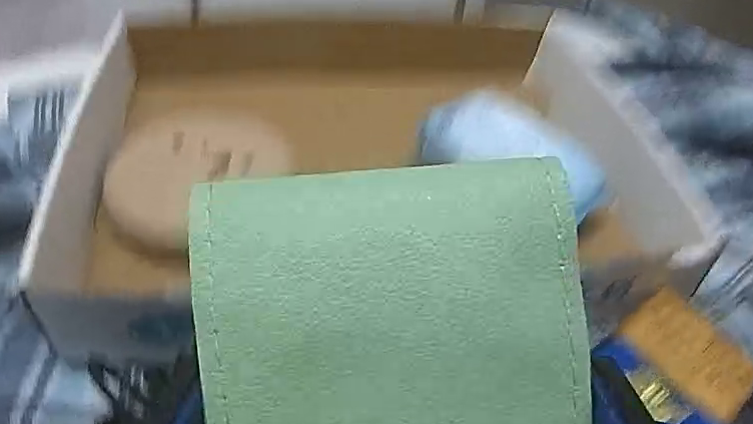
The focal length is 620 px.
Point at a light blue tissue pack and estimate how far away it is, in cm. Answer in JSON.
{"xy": [480, 126], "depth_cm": 26.5}
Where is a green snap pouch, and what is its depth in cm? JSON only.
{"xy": [391, 334], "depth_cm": 10.3}
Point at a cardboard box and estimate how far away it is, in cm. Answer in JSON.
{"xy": [351, 89], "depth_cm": 32.9}
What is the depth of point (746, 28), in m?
1.106
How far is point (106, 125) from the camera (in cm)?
25.8
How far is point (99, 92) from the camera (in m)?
0.248
